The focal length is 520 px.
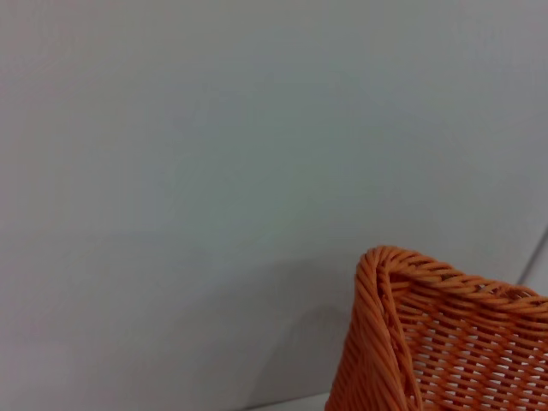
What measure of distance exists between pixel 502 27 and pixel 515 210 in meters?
0.152

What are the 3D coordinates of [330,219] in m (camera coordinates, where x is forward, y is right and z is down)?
(0.301, 0.036, 0.007)

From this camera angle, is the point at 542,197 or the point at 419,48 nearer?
the point at 419,48

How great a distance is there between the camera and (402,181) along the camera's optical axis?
303 millimetres

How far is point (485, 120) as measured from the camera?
29.1 centimetres

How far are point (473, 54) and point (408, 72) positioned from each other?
1.42 inches

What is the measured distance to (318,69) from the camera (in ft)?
0.759

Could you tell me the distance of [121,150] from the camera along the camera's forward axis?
0.223 metres

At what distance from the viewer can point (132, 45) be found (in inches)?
7.72

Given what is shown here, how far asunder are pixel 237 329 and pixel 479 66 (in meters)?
0.204

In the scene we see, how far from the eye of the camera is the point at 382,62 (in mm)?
241

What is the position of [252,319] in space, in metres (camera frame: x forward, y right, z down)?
(0.329, -0.010, 0.071)

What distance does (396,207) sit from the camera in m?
0.316

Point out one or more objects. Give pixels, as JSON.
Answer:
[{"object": "plain grey wall", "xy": [214, 171]}]

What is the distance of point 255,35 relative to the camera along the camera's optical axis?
0.692ft

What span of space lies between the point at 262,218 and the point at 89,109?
0.360 ft

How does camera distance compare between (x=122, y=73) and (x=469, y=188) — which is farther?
(x=469, y=188)
